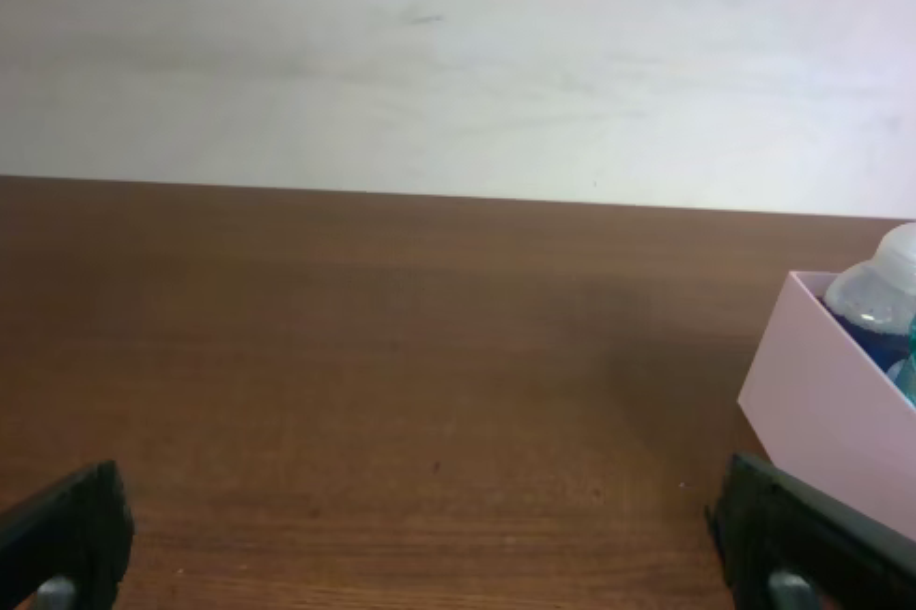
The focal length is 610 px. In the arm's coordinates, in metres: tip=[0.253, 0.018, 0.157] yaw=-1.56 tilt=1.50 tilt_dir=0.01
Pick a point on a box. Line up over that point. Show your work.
Box: at (840, 425)
Spot straight below the gripper: below the picture
Error right in the picture ≈ 0.193 m
Error up in the picture ≈ 0.139 m
Picture right, in the arm's axes = (cos(yaw), sin(yaw)) = (cos(-1.56), sin(-1.56)) = (0.011, -1.000)
Picture up, in the arm's axes = (-sin(yaw), cos(yaw)) = (1.000, 0.011)
Move = error right × picture right + error up × picture up = 0.193 × (0.011, -1.000) + 0.139 × (1.000, 0.011) = (0.141, -0.191) m
Target = tip + move = (0.253, 0.018) + (0.141, -0.191) = (0.394, -0.173) m
Distance to move = √(0.141² + (-0.191)²) = 0.237 m
Lined up already (within 0.02 m)? 0.237 ≥ 0.02, so no
